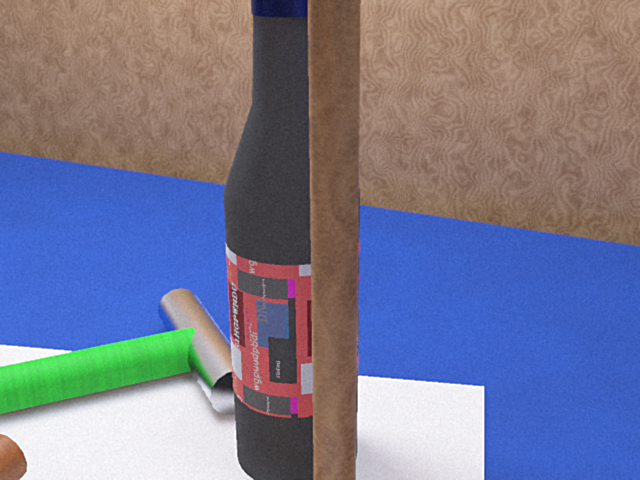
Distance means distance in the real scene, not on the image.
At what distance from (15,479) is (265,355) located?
13.3 centimetres

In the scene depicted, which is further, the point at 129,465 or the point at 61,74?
the point at 61,74

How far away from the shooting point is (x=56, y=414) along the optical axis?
46.3cm

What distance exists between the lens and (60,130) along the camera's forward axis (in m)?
0.922

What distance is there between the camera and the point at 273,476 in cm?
40.3

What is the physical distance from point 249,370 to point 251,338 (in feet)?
0.056

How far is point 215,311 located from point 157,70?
353mm

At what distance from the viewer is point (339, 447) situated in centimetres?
33.7

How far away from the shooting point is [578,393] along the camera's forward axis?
0.480m

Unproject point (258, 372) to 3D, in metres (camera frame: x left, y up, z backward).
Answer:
(0.027, -0.059, -0.384)

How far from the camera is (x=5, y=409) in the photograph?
45.5 cm

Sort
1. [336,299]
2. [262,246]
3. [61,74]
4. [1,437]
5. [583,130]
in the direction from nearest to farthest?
[336,299]
[262,246]
[1,437]
[583,130]
[61,74]

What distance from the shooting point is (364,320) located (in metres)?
0.562

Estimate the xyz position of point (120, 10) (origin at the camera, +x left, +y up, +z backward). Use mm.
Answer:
(194, 223, -836)

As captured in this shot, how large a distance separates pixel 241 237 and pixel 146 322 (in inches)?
8.67

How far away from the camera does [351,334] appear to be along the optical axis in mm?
321

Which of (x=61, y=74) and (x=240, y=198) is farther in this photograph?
(x=61, y=74)

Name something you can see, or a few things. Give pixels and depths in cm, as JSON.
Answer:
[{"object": "bottle", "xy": [274, 254], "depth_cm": 35.9}]
